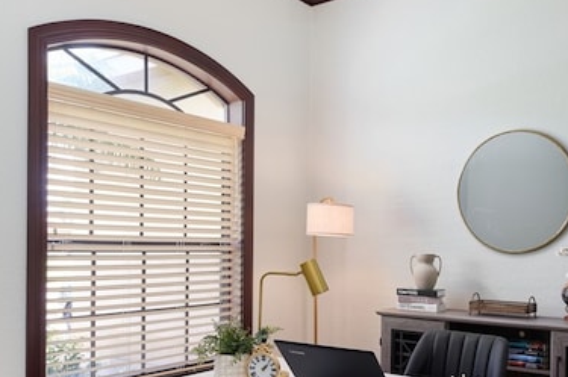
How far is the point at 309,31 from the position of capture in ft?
15.1

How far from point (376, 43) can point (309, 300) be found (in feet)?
6.43

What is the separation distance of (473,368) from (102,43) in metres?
2.59

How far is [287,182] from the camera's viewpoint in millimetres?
4311

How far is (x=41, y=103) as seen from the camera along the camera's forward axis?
3.00 metres

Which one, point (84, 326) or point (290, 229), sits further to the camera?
point (290, 229)

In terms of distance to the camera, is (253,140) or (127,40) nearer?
(127,40)

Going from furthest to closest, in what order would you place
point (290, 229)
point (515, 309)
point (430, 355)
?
1. point (290, 229)
2. point (515, 309)
3. point (430, 355)

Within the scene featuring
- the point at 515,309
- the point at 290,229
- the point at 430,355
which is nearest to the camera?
the point at 430,355

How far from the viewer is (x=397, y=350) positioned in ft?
10.9

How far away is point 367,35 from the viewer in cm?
422

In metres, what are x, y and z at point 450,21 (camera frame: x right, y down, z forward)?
(1.10, -1.09, 3.77)

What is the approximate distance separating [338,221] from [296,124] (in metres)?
1.06

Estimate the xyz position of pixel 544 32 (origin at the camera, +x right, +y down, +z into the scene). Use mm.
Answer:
(1551, -930, 3346)

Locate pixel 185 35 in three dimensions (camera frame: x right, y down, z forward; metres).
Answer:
(-0.58, -0.92, 3.69)

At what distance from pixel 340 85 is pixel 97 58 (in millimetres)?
1723

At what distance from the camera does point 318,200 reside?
4.38m

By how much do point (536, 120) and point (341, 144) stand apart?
1453mm

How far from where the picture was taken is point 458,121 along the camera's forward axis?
3.67m

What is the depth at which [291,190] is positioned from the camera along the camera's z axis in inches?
171

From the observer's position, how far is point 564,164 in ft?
10.4

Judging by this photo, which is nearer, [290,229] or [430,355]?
[430,355]

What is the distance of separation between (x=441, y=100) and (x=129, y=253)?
217 centimetres
